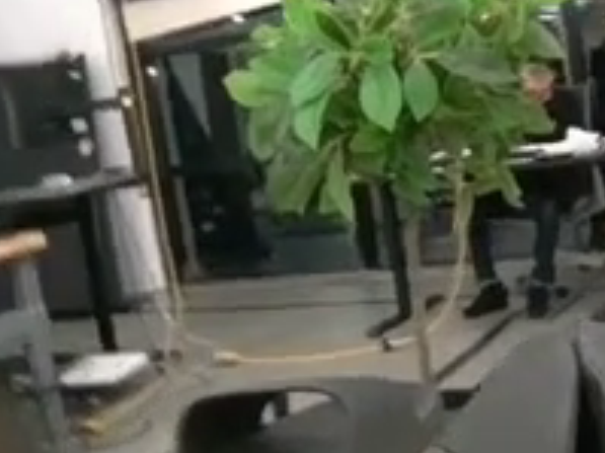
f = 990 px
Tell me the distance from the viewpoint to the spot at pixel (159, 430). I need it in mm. 4128mm.
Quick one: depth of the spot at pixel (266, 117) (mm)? 629mm.
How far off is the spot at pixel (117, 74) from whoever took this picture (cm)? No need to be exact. 561cm.
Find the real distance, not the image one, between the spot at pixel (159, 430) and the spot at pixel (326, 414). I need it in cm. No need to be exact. 377cm.
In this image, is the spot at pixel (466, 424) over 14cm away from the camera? No.
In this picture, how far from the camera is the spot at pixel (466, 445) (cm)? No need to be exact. 7cm.
